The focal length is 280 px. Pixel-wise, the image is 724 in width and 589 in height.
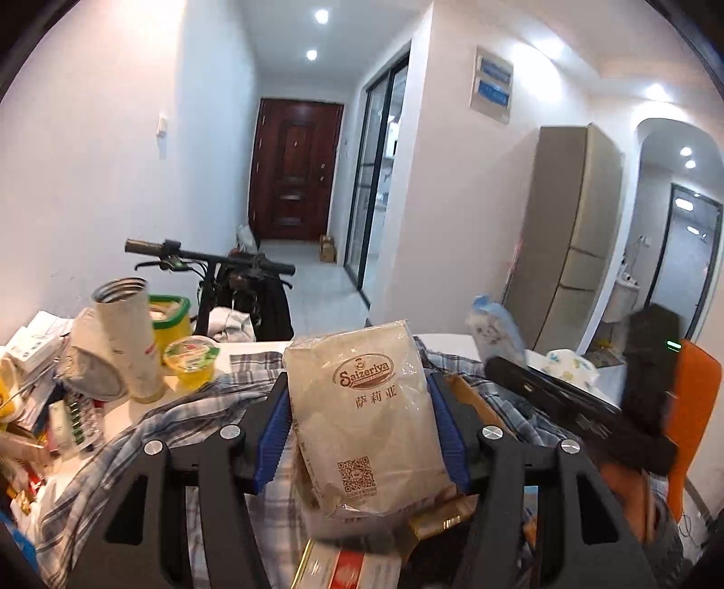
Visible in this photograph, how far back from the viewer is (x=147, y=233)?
2.922 feet

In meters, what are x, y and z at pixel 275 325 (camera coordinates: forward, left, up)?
(1.202, 0.386, -0.086)

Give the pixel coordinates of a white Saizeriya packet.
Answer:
(369, 421)

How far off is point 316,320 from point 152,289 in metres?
1.281

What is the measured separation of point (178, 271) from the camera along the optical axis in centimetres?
54.8

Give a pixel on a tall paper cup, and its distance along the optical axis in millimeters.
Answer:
(129,335), 253 millimeters

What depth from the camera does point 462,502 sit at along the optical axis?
203 mm

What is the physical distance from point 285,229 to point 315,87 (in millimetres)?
2145

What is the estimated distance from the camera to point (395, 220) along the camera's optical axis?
5.195 feet

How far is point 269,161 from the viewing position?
3.334 meters

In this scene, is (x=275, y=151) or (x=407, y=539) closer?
(x=407, y=539)

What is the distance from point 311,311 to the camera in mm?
2260

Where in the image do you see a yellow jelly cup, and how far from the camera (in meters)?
(192, 362), 0.330 meters

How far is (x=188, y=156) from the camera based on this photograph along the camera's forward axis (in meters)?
1.168

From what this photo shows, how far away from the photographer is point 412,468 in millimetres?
94

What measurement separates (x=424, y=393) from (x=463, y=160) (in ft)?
5.454

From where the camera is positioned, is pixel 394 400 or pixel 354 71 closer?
pixel 394 400

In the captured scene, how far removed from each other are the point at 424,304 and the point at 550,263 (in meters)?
0.882

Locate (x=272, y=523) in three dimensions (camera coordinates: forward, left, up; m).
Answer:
(0.206, 0.090, -0.217)

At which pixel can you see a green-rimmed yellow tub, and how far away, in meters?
(169,317), 0.361 meters

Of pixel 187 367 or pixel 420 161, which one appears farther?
pixel 420 161
